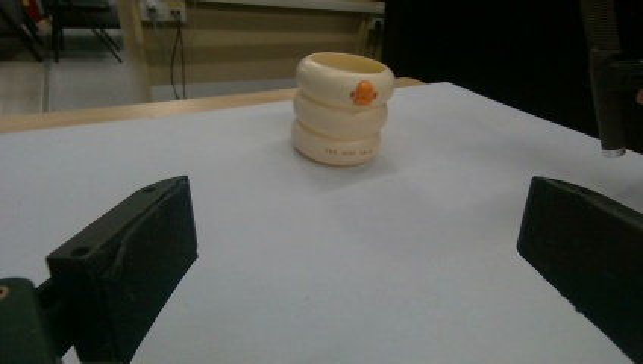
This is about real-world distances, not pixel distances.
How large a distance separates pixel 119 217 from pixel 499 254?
284 millimetres

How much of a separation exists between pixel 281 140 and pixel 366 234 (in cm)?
17.6

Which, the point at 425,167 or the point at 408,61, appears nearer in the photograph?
the point at 425,167

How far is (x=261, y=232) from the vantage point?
0.846 ft

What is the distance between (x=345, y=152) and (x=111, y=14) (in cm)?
341.9

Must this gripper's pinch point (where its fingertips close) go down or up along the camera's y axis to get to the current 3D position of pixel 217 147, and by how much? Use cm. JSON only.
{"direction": "up", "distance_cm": 4.5}

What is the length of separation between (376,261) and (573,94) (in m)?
1.20

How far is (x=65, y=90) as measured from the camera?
2.17 m

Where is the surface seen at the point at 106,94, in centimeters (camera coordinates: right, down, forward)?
(-143.6, -58.5, 218.5)

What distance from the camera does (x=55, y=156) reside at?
0.31 metres

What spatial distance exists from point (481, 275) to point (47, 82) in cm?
293.1

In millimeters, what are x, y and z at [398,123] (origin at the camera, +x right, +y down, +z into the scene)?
(113, -86, 485)

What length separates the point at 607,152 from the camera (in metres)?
0.34

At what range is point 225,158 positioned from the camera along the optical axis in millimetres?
343

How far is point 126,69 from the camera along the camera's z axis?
264.1 centimetres

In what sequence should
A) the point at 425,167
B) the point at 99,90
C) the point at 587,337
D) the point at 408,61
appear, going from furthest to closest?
the point at 99,90
the point at 408,61
the point at 425,167
the point at 587,337

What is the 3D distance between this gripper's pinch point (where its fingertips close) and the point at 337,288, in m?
0.12

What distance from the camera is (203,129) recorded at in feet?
1.29

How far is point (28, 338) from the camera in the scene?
0.04 metres

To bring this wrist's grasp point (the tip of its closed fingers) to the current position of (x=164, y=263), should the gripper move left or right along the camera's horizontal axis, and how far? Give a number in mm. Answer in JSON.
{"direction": "left", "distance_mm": 45}

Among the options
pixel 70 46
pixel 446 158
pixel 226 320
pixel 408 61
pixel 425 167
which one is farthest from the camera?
pixel 70 46

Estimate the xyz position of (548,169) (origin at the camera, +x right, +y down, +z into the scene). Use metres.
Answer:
(0.291, -0.017, 0.419)

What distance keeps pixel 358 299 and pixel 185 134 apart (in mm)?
275

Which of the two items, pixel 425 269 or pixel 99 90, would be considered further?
pixel 99 90

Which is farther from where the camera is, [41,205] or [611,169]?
[611,169]

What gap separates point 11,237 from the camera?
0.22 meters

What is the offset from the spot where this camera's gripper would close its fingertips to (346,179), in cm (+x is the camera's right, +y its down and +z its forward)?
(1.6, -1.0, 22.5)
